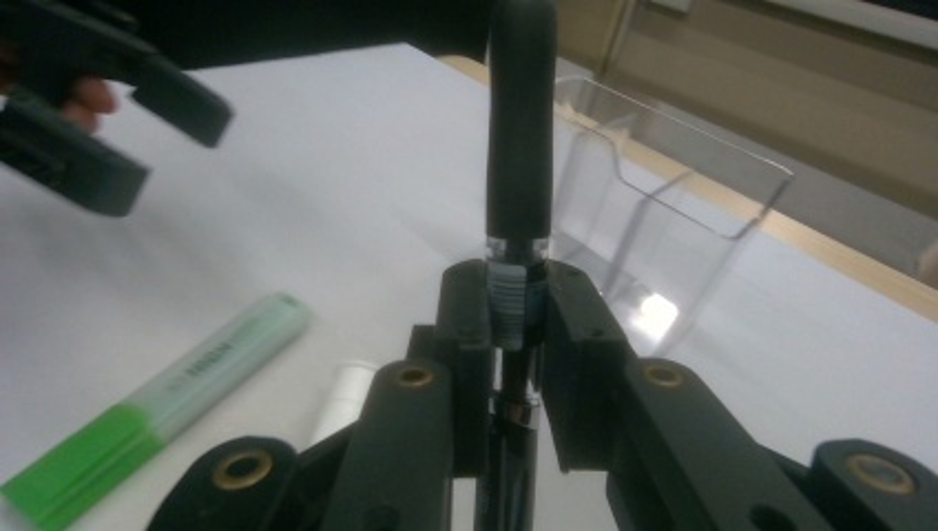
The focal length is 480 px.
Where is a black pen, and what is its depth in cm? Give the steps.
Position in the image: (523, 142)
Opposite edges: (487, 264), (545, 266)
Size in pixels = sqrt((545 - 487)^2 + (266 - 264)^2) = 58 px
Actual size: about 1.1 cm
Depth = focal length * actual size / size in pixels = 480 * 1.1 / 58 = 9.1 cm
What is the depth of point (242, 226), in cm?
28.8
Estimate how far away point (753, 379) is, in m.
0.259
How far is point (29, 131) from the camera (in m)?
0.146
